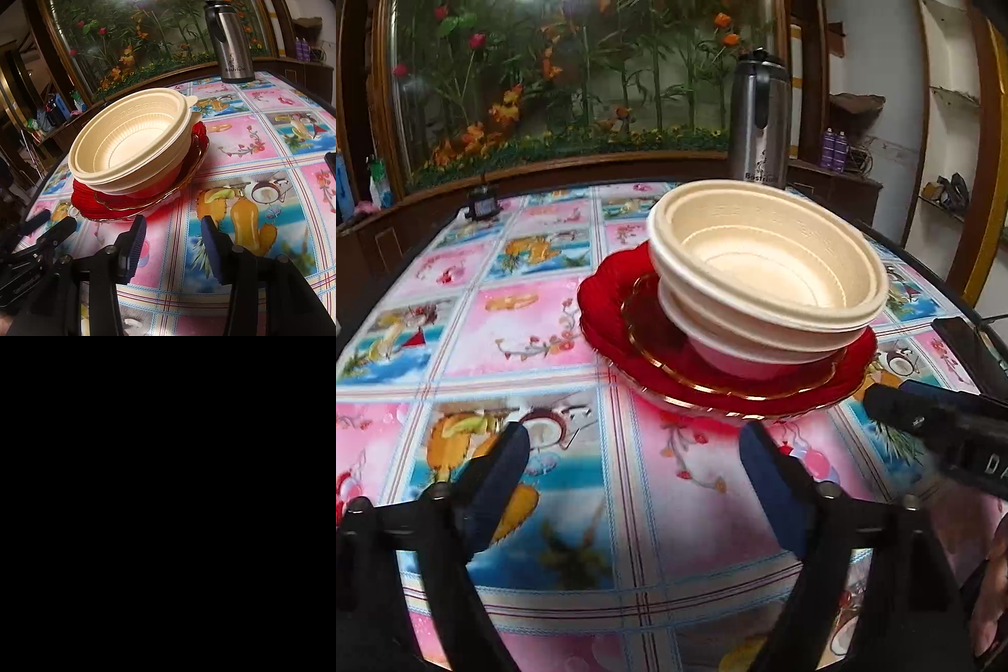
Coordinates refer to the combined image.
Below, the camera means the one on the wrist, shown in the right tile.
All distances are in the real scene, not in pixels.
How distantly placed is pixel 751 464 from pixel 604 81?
4.799 feet

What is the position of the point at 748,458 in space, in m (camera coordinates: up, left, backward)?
(-0.044, -0.029, -0.109)

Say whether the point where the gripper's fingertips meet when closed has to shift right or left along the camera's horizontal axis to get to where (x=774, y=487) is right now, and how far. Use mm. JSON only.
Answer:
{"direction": "right", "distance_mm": 48}

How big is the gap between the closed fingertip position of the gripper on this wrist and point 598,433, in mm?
59

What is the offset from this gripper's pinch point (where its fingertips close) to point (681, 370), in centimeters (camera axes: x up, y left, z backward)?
(1.7, -2.1, -4.9)

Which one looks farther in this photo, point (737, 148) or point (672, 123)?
point (672, 123)

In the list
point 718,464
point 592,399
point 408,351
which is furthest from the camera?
point 408,351

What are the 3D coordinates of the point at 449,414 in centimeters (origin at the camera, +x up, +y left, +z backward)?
(-5.4, 15.0, -17.4)

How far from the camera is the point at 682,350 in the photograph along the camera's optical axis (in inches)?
7.87

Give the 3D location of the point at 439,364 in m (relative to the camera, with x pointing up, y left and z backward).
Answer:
(-0.023, 0.190, -0.210)

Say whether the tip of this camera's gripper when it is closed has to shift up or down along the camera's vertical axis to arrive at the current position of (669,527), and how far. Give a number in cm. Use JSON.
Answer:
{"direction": "down", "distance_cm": 5.7}

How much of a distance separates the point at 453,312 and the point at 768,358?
0.288 m

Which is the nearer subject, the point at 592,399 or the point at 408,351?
the point at 592,399

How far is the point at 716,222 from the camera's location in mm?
223

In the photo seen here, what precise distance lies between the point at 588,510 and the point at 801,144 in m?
1.869

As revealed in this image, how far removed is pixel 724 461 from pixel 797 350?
2.87 inches

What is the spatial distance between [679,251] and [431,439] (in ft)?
0.629

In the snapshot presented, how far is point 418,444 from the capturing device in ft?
0.497

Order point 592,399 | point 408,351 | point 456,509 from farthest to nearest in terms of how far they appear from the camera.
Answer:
point 408,351 > point 592,399 > point 456,509

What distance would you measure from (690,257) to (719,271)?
0.015m

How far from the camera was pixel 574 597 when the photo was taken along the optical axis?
0.101 m

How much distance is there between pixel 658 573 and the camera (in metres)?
0.116

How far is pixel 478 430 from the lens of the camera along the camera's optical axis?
168mm

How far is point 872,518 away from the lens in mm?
62

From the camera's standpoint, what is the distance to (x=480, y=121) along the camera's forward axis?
917 millimetres

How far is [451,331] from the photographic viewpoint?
0.242 meters

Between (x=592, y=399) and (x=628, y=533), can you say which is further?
(x=592, y=399)
